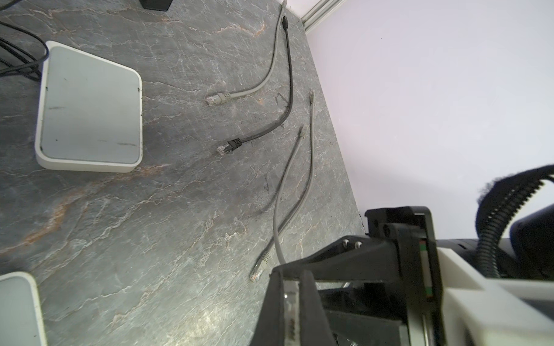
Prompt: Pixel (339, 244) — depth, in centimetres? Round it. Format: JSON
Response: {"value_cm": 17}

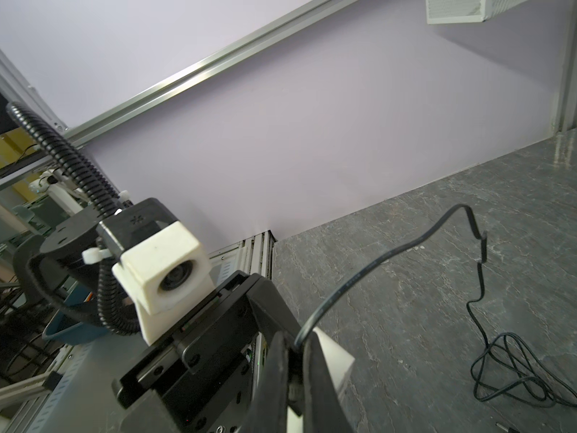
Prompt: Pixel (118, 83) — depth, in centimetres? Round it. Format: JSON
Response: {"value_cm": 47}

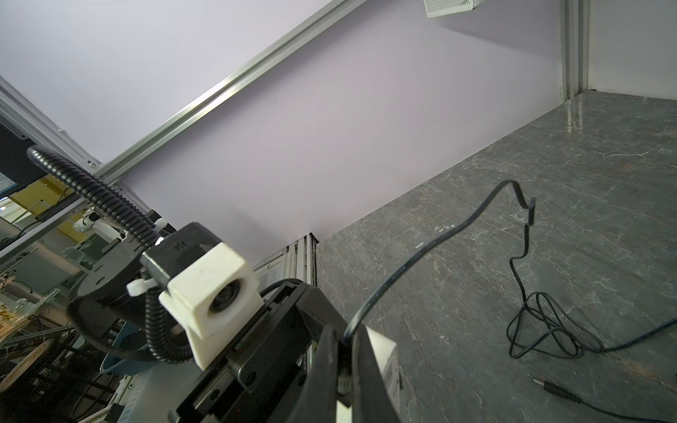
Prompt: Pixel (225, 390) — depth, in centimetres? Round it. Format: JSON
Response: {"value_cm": 15}

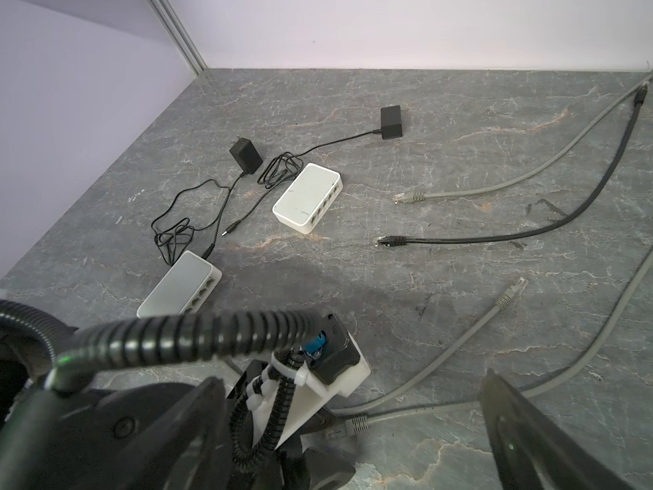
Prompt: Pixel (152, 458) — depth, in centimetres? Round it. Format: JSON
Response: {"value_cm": 7}

